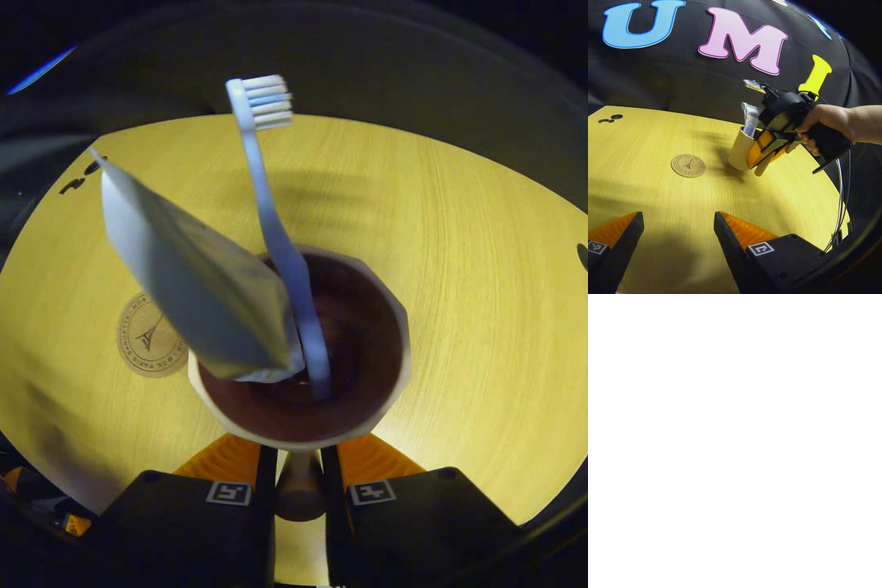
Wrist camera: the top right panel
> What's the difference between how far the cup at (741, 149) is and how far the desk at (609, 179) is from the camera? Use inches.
5 inches
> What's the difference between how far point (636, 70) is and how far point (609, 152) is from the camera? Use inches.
5 inches
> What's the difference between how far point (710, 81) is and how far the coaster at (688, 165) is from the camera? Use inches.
7 inches
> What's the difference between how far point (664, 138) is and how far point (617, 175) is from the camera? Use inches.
8 inches
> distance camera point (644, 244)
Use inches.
6 inches
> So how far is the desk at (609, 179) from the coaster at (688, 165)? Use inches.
8 inches
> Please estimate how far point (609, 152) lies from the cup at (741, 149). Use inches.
14 inches
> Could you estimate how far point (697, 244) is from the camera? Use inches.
8 inches
